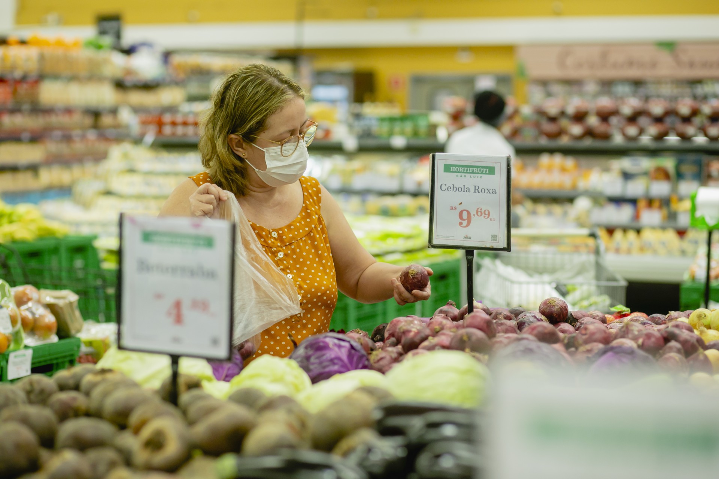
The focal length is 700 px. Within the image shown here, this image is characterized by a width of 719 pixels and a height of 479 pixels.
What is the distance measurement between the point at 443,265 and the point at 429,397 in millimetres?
2834

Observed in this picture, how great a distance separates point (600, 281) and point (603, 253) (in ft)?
0.63

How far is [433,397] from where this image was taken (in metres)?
1.13

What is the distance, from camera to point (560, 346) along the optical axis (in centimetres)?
145

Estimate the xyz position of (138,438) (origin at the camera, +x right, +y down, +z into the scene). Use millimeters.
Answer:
(-314, 283, 997)

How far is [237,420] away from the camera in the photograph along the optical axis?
1.01 m

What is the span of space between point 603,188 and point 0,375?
4598mm

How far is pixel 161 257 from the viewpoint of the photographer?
1.15 metres

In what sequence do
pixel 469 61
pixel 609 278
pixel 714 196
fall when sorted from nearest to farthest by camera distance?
1. pixel 714 196
2. pixel 609 278
3. pixel 469 61

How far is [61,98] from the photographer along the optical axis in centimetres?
1051

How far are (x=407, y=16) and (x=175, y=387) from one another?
13603 mm

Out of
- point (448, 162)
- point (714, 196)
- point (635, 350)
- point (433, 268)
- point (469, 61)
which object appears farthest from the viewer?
point (469, 61)

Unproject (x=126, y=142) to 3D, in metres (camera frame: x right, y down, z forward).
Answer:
(-3.91, -1.63, 11.77)

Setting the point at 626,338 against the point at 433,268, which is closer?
the point at 626,338

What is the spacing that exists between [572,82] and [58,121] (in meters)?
8.73

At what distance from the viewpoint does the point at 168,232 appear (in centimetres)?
113

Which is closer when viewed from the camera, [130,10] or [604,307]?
[604,307]

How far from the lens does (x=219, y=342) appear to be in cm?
113

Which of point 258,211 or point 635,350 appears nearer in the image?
point 635,350

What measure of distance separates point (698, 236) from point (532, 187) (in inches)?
51.9

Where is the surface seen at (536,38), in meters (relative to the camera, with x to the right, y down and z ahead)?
(3.23, -3.67, 12.84)

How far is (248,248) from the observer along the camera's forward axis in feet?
6.68

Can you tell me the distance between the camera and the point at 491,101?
4836 millimetres
